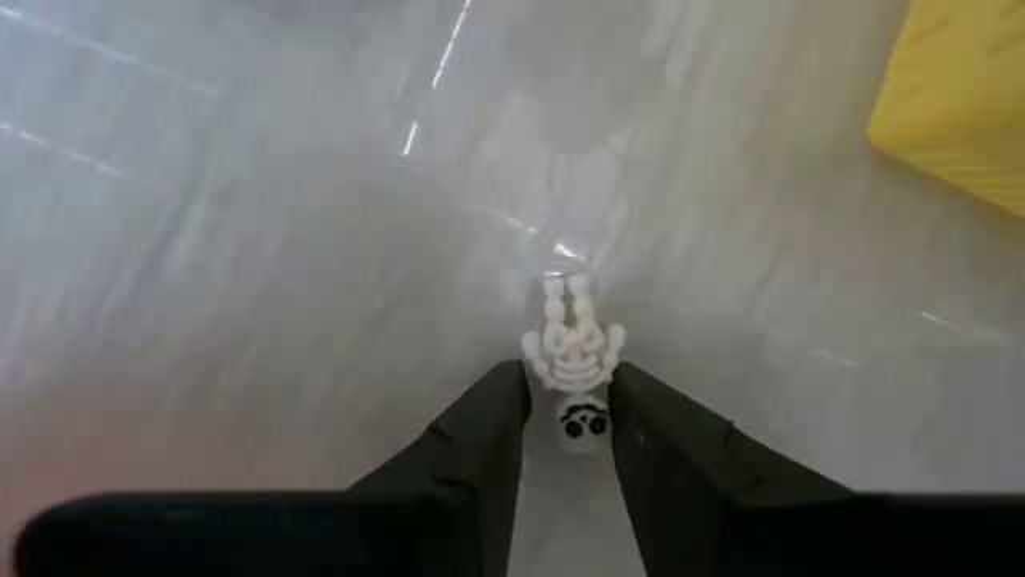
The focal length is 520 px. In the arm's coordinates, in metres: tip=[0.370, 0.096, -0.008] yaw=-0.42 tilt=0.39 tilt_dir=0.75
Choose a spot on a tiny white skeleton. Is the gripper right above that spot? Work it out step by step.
Tiny white skeleton: pixel (572, 348)
Where the gripper would land: (565, 384)
Offset right in the image ≈ -0.002 m
Offset up in the image ≈ 0.009 m
Image right, in the arm's axes = (cos(yaw), sin(yaw)) = (cos(-0.42), sin(-0.42)) = (0.913, -0.408)
Image up, in the arm's axes = (-sin(yaw), cos(yaw)) = (0.408, 0.913)
Move = offset right * image right + offset up * image up = -0.002 * (0.913, -0.408) + 0.009 * (0.408, 0.913) = (0.002, 0.009) m
Goal = tip + move = (0.370, 0.096) + (0.002, 0.009) = (0.372, 0.105) m
Distance to move = sqrt(0.002^2 + 0.009^2) = 0.009 m
Lined up (within 0.02 m)? 0.009 < 0.02, so yes
